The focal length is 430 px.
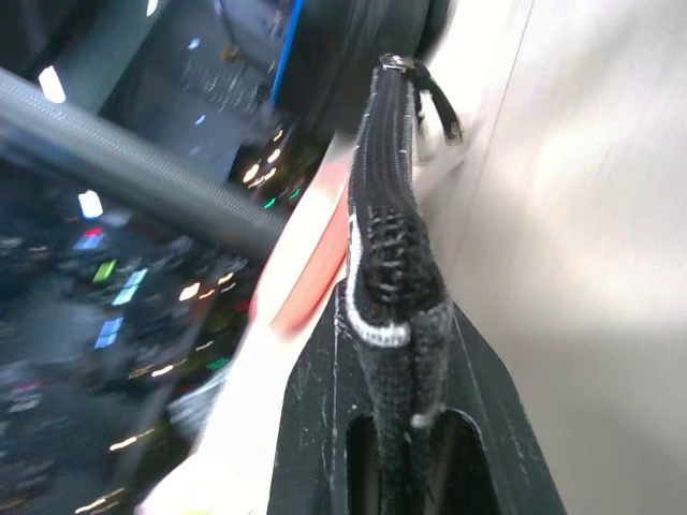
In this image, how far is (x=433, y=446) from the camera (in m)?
0.062

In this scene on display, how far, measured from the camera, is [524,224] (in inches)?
6.04

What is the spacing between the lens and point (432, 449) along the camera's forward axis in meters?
0.062

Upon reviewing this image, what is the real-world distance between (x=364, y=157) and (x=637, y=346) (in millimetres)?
75

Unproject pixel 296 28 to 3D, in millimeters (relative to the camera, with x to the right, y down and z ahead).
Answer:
(-36, -188, 339)

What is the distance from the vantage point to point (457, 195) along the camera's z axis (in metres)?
0.207

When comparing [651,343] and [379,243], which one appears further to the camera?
[651,343]

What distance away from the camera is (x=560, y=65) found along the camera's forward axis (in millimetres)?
181

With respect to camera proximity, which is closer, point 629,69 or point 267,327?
point 629,69

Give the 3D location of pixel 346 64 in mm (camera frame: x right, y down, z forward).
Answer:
(4, -168, 361)

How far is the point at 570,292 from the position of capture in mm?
121

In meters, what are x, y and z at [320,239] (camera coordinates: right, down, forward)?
(-0.015, -0.015, 0.304)

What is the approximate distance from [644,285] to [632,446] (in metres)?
0.039

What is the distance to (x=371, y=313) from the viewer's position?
0.057 meters

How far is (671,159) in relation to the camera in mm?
113

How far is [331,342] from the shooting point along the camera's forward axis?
0.231 feet

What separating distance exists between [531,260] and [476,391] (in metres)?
0.090

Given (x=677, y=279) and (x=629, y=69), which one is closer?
(x=677, y=279)

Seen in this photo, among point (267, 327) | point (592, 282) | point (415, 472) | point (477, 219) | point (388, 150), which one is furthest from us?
point (267, 327)

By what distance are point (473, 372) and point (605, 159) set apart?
10.4 cm

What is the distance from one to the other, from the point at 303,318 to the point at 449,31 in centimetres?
26.4

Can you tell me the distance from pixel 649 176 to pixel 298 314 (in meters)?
0.252

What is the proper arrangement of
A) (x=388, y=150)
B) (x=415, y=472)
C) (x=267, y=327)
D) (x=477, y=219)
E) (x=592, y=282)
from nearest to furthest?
(x=415, y=472) → (x=388, y=150) → (x=592, y=282) → (x=477, y=219) → (x=267, y=327)
